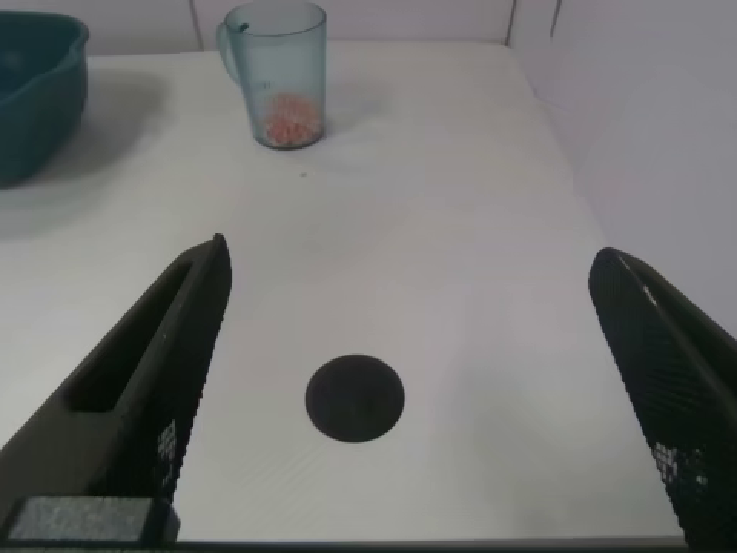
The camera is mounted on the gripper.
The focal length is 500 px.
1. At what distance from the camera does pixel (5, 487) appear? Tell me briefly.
From the lens, pixel (5, 487) is about 0.065 m away.
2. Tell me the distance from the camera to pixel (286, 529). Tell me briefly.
From the lens, pixel (286, 529) is about 0.243 m away.
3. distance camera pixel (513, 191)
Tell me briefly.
The scene depth at pixel (513, 191) is 0.432 m.
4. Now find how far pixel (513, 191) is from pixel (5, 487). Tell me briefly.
The distance from pixel (5, 487) to pixel (513, 191) is 0.419 m.
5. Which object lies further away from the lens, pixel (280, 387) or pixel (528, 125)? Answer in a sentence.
As for pixel (280, 387) and pixel (528, 125), the farther away is pixel (528, 125).
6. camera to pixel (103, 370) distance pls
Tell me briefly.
In camera coordinates, pixel (103, 370) has a depth of 0.083 m.
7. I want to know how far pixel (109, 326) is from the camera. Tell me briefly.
Pixel (109, 326) sits 0.327 m from the camera.
